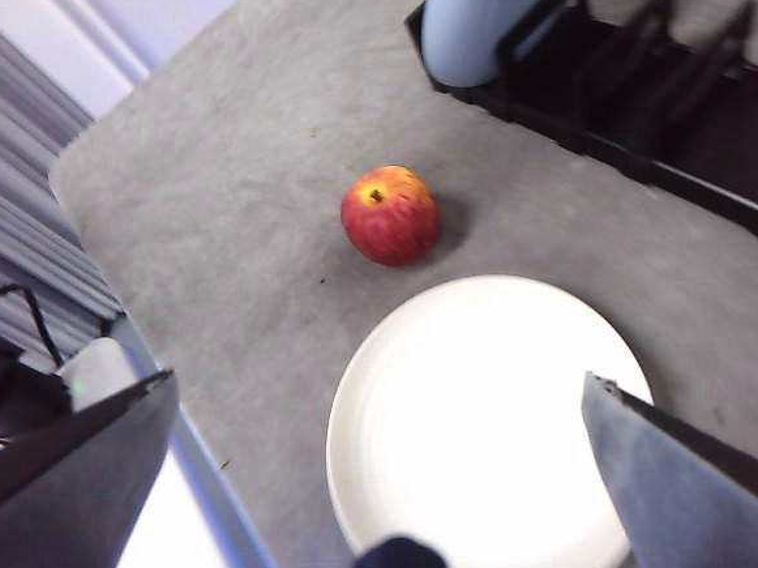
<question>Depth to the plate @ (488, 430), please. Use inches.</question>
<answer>14.8</answer>
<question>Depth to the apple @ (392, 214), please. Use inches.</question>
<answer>16.7</answer>
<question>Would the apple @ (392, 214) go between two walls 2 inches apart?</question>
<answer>nope</answer>
